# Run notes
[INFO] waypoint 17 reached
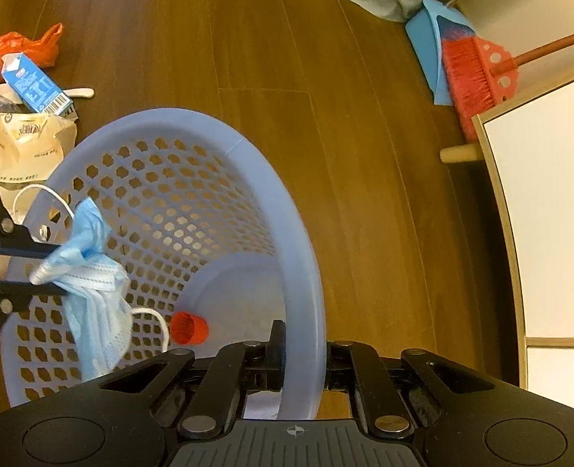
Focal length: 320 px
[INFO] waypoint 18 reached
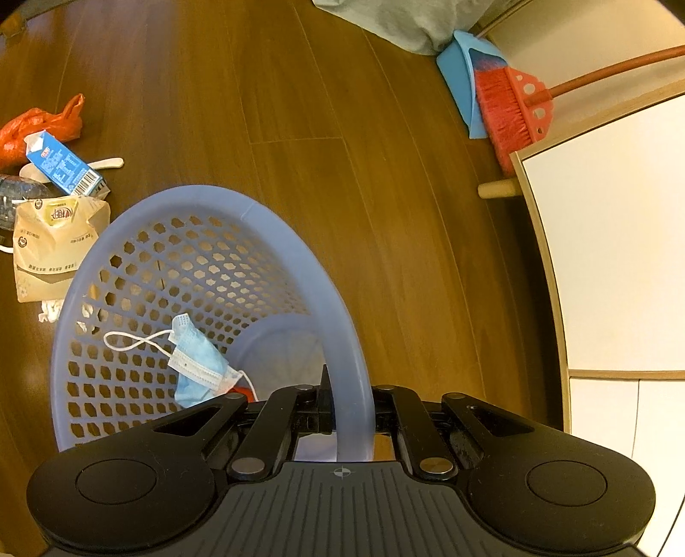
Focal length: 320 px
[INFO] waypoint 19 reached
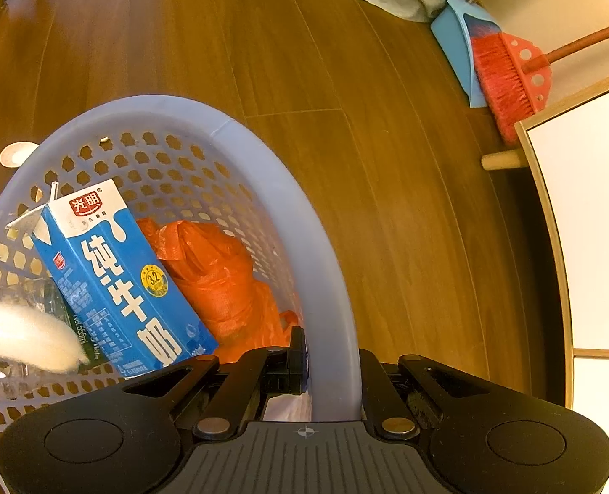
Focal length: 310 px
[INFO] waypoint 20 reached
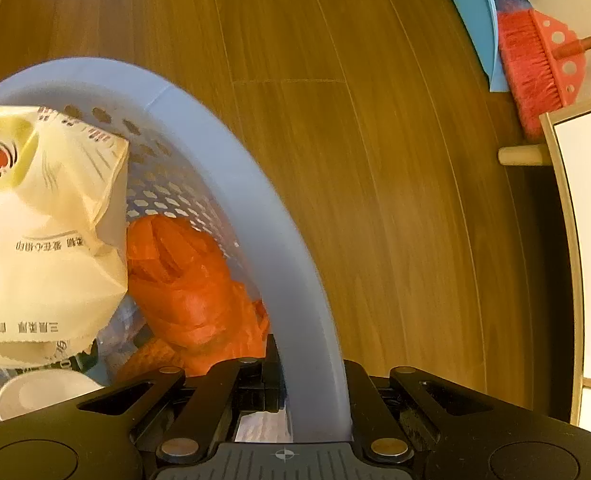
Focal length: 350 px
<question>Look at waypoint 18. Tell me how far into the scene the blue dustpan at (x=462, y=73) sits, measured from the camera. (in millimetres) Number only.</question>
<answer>527</answer>
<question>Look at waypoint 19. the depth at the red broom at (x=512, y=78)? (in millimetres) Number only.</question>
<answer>475</answer>
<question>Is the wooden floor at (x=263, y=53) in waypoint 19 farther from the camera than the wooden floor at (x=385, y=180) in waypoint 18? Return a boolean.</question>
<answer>false</answer>
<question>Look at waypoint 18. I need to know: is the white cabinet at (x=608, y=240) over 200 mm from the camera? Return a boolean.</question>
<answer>true</answer>
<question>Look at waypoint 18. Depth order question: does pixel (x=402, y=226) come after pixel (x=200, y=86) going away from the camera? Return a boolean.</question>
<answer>true</answer>
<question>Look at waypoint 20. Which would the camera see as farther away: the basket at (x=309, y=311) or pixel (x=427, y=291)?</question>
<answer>pixel (x=427, y=291)</answer>
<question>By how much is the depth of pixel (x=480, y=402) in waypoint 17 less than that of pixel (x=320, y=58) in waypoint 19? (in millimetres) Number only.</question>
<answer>338</answer>
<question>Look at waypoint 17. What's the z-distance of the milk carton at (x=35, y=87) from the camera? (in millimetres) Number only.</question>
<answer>296</answer>
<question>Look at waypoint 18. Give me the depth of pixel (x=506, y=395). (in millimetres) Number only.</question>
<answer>593</answer>
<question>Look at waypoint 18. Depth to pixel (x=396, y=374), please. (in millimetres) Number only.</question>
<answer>482</answer>
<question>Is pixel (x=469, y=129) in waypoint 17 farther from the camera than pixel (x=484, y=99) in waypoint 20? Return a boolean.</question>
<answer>true</answer>
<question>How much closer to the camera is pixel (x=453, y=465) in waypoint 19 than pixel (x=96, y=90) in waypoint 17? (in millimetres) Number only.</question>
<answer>333</answer>
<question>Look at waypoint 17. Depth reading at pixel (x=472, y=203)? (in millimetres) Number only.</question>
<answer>635</answer>
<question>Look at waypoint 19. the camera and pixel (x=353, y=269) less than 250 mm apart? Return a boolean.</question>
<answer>false</answer>
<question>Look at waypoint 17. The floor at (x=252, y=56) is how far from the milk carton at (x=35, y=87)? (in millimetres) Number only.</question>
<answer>321</answer>
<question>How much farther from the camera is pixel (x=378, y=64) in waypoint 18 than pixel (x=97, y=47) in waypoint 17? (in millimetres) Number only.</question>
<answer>129</answer>
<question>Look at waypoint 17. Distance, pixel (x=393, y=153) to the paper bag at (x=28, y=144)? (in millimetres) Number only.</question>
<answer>543</answer>
